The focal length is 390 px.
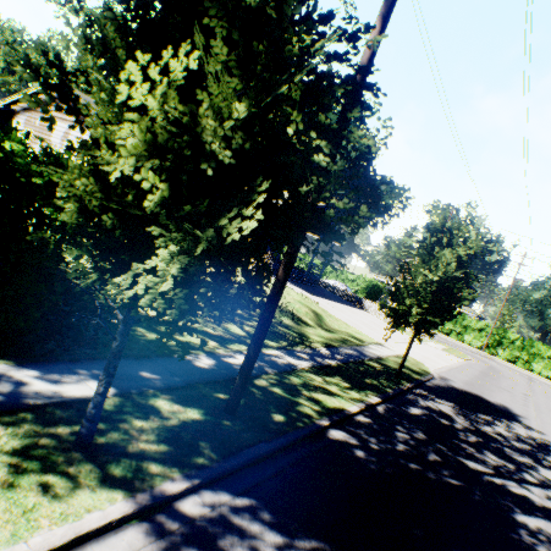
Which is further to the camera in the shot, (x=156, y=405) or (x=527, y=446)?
(x=527, y=446)

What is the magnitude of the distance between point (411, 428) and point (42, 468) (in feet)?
27.9

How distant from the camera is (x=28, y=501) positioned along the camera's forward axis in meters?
3.75

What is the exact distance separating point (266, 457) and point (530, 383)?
3342 centimetres

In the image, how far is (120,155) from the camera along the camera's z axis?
3.83 metres

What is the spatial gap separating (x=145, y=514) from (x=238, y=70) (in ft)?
14.5

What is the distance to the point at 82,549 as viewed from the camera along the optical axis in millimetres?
3594

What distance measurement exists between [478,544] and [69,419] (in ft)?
20.6

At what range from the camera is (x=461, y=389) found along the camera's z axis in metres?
17.6

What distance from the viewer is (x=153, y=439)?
5.38m

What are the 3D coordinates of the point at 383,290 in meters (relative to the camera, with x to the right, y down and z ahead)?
(4.06, 0.56, 14.43)

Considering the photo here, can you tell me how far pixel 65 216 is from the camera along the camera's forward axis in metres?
4.14

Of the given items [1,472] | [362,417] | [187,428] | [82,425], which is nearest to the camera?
[1,472]

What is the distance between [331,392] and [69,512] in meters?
7.15

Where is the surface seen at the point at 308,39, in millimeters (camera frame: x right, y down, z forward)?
(318, -2179, 3650)

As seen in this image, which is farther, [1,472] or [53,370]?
[53,370]

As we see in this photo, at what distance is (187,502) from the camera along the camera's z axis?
15.1ft

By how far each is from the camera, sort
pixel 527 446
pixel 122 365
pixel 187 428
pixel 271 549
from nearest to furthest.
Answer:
pixel 271 549
pixel 187 428
pixel 122 365
pixel 527 446

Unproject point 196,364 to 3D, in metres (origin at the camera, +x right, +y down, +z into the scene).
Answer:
(-1.70, 1.95, 8.56)

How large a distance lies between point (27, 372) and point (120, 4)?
5045 mm

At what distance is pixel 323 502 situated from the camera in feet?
18.1

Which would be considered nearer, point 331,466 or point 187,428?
point 187,428

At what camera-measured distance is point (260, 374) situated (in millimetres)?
9440
